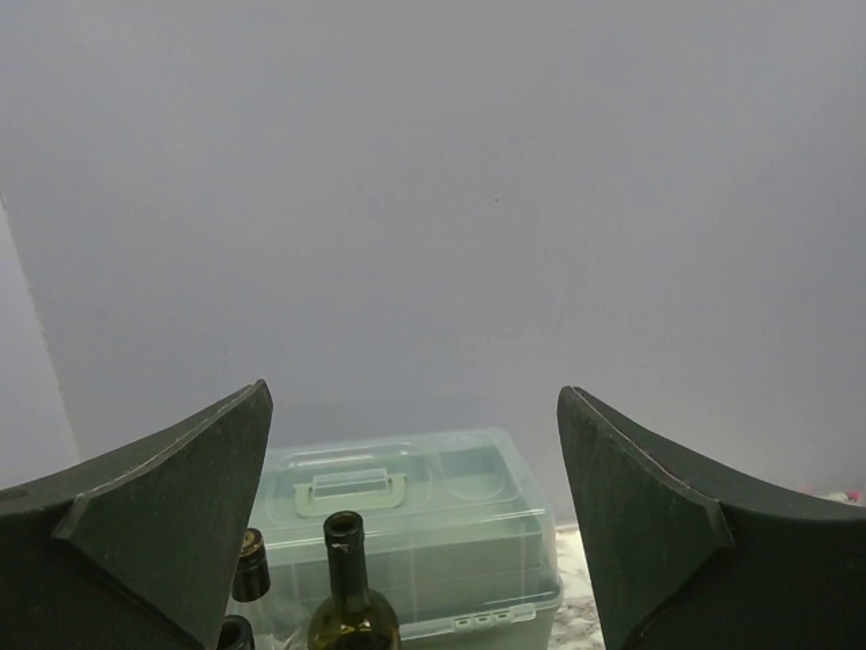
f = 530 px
camera to the wine bottle at (356, 619) distance pls
Answer in m. Return JSON. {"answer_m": 0.40}
Can you see if the wine bottle at (356, 619) is left of the fingertips? Return JSON. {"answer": true}
